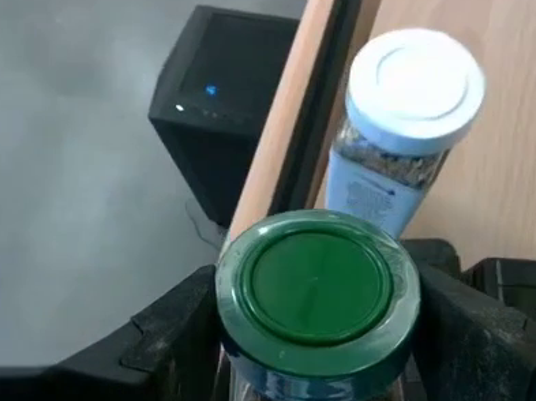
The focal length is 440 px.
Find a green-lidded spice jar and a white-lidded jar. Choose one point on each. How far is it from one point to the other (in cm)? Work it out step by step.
Green-lidded spice jar: pixel (318, 278), depth ≈ 8.7 cm
White-lidded jar: pixel (418, 82), depth ≈ 14.2 cm
Difference in the image plane ≈ 6.6 cm
Depth difference = 14.2 - 8.7 = 5.5 cm
Distance = √(difference in the image plane² + depth difference²) = √(6.6² + 5.5²) = 8.6 cm
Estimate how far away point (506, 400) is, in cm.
6.3
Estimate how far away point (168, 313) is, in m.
0.076
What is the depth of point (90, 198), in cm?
124.3
